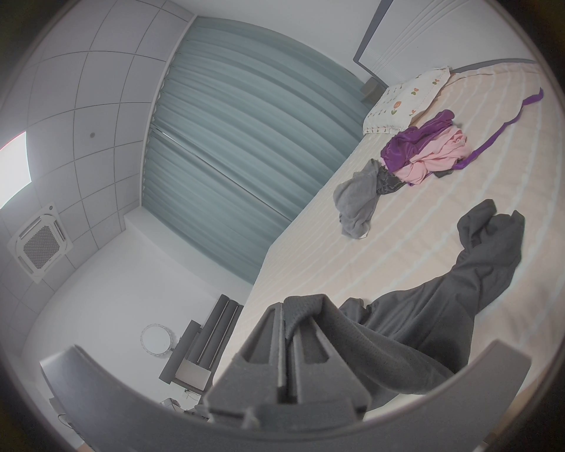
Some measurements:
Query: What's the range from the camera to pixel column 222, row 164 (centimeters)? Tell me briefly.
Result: Pixel column 222, row 164 lies at roughly 170.6 cm from the camera.
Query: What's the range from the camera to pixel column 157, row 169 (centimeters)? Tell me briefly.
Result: Pixel column 157, row 169 lies at roughly 191.0 cm from the camera.
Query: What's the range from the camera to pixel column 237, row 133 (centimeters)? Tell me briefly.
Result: Pixel column 237, row 133 lies at roughly 149.0 cm from the camera.
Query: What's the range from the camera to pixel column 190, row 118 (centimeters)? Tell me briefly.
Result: Pixel column 190, row 118 lies at roughly 145.1 cm from the camera.
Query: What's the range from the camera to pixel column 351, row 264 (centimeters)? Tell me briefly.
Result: Pixel column 351, row 264 lies at roughly 41.9 cm from the camera.
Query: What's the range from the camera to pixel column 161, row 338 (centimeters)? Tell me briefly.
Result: Pixel column 161, row 338 lies at roughly 161.4 cm from the camera.
